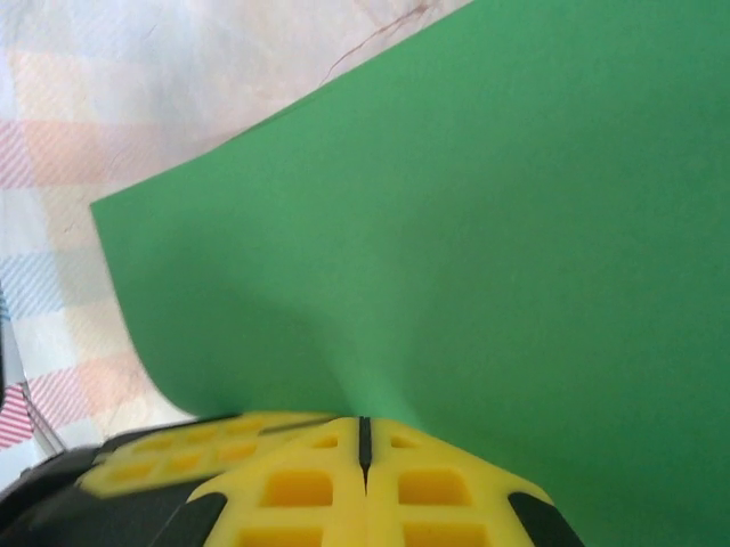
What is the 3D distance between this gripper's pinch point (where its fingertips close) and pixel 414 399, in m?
0.018

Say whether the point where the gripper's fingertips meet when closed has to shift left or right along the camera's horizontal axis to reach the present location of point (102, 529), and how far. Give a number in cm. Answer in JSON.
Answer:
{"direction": "left", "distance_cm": 5.1}

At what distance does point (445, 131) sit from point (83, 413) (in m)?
0.402

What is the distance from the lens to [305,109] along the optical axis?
0.111 meters

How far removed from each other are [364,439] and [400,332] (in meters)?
0.031

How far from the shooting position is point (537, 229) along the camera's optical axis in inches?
3.06

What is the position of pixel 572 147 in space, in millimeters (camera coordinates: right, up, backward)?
(34, 20, -71)

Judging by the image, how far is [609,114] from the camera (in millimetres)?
67

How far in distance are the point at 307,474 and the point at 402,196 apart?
2.26 inches

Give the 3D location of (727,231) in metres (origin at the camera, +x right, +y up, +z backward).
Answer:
(0.050, 0.006, -0.060)

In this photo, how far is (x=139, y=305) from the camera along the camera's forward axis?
6.64 inches

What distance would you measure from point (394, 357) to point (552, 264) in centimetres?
4.5

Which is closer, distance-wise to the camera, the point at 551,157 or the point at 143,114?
the point at 551,157

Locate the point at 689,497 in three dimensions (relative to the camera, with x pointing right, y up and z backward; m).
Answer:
(0.052, -0.035, -0.070)

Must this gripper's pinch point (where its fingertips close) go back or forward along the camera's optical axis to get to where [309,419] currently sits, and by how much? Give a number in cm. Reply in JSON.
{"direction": "forward", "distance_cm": 3.3}

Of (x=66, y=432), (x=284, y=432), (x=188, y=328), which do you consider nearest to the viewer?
(x=284, y=432)

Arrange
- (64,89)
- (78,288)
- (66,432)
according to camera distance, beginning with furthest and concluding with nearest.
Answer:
(66,432) → (78,288) → (64,89)

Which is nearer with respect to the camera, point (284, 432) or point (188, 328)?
point (284, 432)

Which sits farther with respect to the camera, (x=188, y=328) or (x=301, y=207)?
(x=188, y=328)

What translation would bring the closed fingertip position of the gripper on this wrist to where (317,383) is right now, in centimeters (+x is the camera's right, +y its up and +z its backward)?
(-1.4, 0.4, -3.6)

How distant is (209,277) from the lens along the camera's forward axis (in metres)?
0.147

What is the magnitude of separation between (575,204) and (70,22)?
0.241 meters

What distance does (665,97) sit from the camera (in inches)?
2.42

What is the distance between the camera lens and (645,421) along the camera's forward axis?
0.072 metres

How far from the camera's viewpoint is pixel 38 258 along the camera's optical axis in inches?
14.43

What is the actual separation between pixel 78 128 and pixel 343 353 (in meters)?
0.205

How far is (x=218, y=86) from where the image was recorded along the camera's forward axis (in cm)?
13.5
